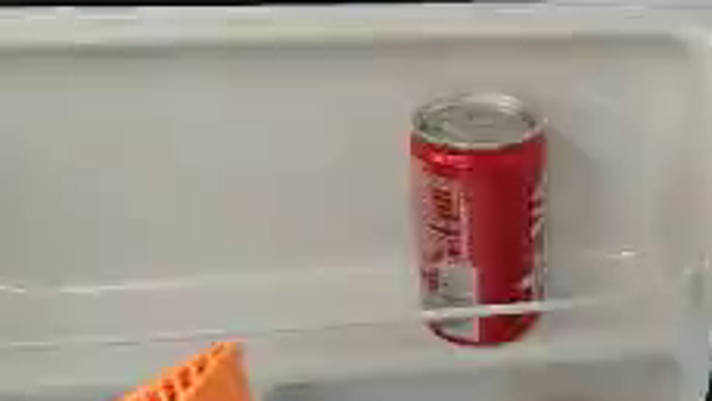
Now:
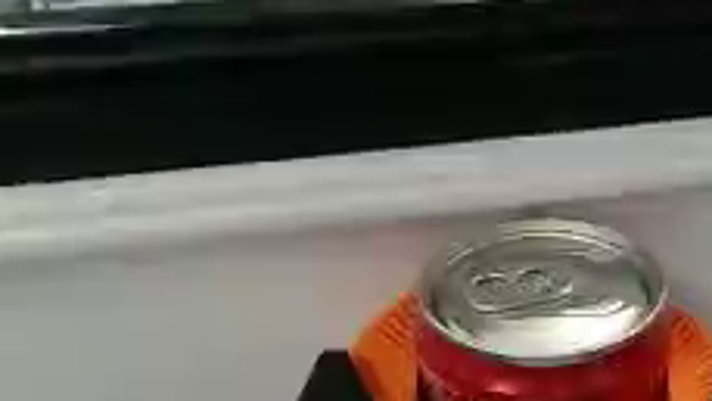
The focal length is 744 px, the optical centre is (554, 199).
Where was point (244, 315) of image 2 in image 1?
[313, 95]
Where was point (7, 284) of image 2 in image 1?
[187, 63]
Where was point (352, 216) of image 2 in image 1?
[378, 37]
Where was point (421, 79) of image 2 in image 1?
out of view
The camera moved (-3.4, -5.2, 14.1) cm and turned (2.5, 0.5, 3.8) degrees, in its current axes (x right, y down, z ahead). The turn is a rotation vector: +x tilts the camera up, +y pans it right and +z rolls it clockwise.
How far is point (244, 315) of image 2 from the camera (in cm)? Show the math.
Same point in image 1: (313, 95)
Lens distortion: small
Without the rotation = (313, 95) rotated by (-2.5, -0.5, -3.8) degrees = (302, 144)
Parallax in y = 144 - 315 = -171 px
Pixels from centre = 144 - 199 = -55 px
Depth = (focal length * move down - pixels from centre * move ahead) / parallax = (744 * (-5.2) - (-55) * 14.1) / (-171) = (-3868.8 - (-775.5)) / (-171) = -3093.3 / (-171) = 18.1 cm
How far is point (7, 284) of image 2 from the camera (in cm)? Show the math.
Same point in image 1: (187, 63)
Lens distortion: small
Without the rotation = (187, 63) rotated by (-2.5, -0.5, -3.8) degrees = (174, 120)
Parallax in x = 174 - 7 = 167 px
Pixels from centre = 174 - 554 = -380 px
Depth = (focal length * move right - pixels from centre * move ahead) / parallax = (744 * (-3.4) - (-380) * 14.1) / 167 = (-2529.6 - (-5358)) / 167 = 2828.4 / 167 = 16.9 cm
